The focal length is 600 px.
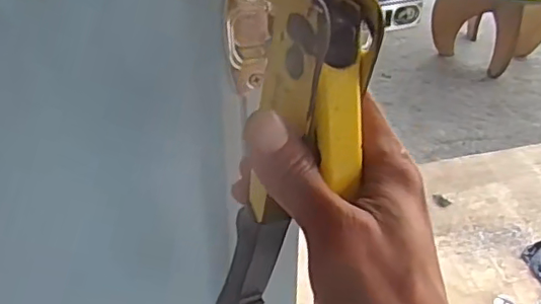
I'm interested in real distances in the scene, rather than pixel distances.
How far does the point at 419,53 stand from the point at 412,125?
0.386 metres

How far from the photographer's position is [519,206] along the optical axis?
1218mm

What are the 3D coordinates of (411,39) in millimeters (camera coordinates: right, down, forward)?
(446, -345, 1843)

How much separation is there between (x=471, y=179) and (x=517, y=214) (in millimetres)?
126

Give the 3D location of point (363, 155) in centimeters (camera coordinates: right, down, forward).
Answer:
(3.9, 0.2, 23.9)

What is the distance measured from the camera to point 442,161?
1.330 m

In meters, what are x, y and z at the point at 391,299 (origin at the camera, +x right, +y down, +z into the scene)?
(0.045, 0.054, 0.212)

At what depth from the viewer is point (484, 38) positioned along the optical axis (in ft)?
5.967

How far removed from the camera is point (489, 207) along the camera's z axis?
1.215 metres

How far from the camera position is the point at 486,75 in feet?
5.526

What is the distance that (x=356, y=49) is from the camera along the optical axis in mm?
229

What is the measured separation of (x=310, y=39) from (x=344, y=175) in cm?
5.5

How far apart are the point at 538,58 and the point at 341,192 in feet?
5.714

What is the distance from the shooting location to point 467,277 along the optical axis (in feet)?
3.526

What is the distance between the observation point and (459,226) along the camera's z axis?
117.6 cm

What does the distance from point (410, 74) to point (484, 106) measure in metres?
0.234

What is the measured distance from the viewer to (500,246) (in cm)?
113.1

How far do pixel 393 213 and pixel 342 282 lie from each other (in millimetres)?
32
